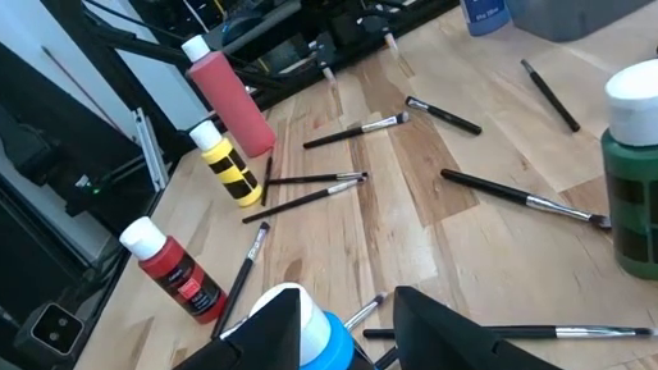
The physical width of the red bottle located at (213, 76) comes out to 2 inches.
